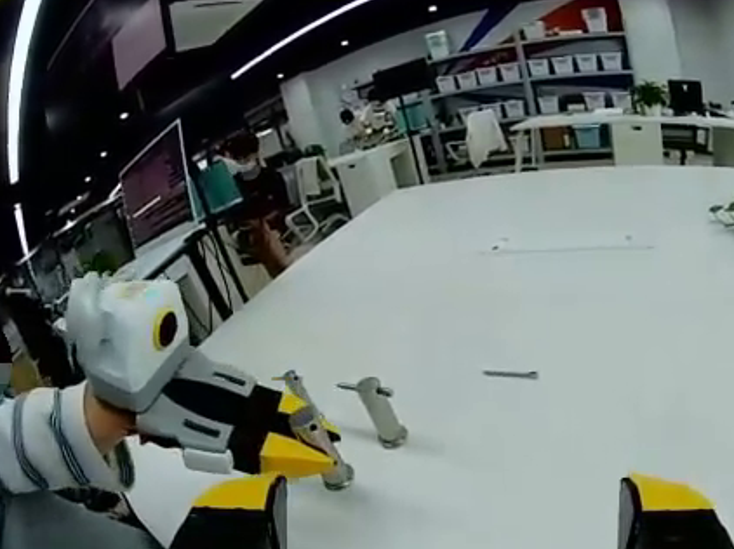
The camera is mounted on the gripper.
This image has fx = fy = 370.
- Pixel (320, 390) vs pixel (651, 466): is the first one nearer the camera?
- no
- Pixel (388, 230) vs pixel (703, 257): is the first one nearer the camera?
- no
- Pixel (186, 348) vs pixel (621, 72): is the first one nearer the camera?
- yes
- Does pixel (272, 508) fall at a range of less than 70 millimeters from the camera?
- no
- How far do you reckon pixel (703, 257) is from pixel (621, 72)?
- 4933 millimeters
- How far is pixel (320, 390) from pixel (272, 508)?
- 285 millimeters
